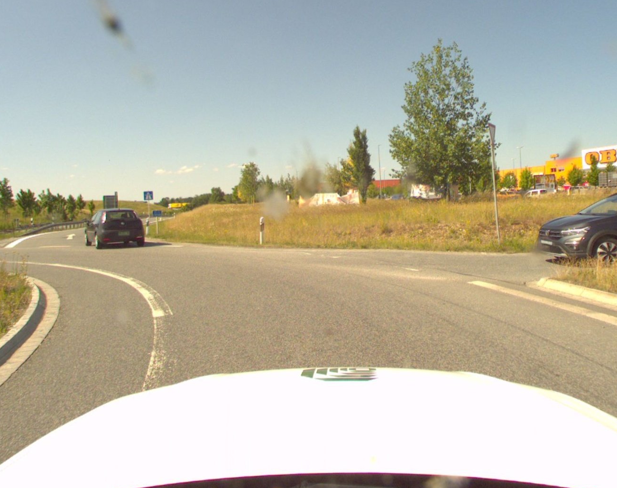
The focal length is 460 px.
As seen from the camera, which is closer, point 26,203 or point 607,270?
point 607,270

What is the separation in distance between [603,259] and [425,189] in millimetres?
23062

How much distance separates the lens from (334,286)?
7826 mm

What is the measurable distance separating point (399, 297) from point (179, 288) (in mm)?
3881

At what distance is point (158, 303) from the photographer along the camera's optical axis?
7.13 meters

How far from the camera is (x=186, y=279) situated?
9.11 meters

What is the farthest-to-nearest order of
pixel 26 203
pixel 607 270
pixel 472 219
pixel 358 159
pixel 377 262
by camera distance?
pixel 26 203 > pixel 358 159 > pixel 472 219 > pixel 377 262 > pixel 607 270

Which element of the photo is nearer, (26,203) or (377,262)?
(377,262)

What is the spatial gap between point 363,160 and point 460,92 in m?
10.0

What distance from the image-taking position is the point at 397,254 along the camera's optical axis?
459 inches

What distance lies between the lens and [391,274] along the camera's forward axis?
881 centimetres

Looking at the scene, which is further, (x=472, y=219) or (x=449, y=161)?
(x=449, y=161)

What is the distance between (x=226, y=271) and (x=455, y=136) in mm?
21713

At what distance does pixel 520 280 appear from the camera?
781 centimetres

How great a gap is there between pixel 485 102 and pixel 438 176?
21.0 feet

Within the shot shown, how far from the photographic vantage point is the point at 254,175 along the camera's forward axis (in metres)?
53.3

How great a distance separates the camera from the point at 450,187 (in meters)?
28.2

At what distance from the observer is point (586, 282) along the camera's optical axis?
6.71 meters

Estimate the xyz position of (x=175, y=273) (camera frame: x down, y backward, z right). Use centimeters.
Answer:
(58, -992, -275)

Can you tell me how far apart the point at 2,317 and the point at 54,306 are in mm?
869

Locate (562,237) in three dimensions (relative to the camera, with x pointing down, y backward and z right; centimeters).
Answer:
(-15, -963, 547)

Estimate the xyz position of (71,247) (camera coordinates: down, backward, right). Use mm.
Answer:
(53, -19441, -9614)

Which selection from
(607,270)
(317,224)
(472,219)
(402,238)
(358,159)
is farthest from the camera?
(358,159)
